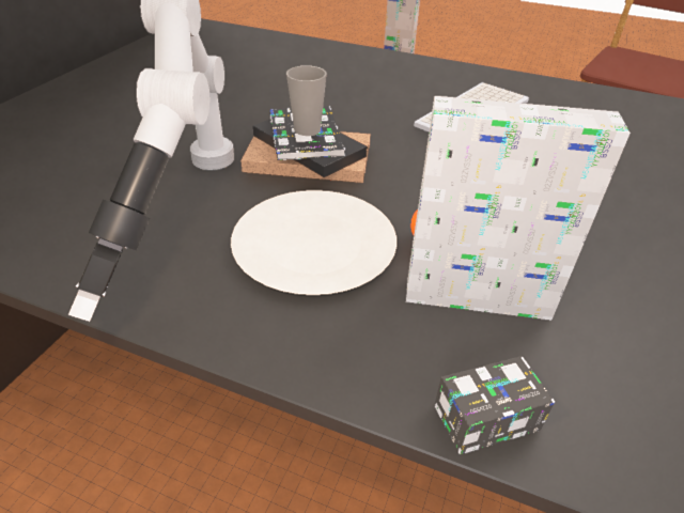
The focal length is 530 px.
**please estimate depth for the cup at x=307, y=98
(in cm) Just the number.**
94.7

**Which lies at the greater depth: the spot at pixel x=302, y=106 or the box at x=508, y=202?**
spot at pixel x=302, y=106

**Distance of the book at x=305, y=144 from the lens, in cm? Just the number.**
97.8

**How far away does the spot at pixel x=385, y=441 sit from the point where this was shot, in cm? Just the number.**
60.7

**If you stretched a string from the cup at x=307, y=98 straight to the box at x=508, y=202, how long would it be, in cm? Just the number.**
46.4

